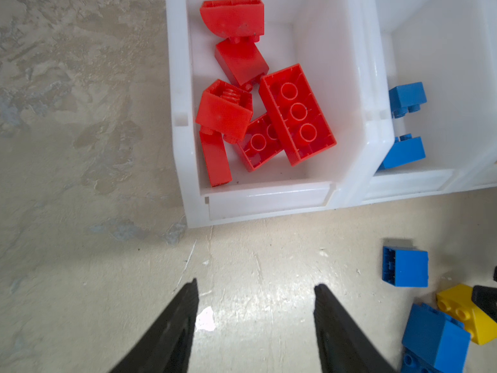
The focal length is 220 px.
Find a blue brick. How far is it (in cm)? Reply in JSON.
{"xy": [437, 338], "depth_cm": 19.0}
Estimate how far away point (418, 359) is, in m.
0.198
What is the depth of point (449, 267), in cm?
23.3
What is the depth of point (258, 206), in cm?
15.5
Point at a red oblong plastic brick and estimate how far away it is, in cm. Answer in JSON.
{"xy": [234, 18], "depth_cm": 16.1}
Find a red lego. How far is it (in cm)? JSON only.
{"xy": [285, 92], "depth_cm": 16.4}
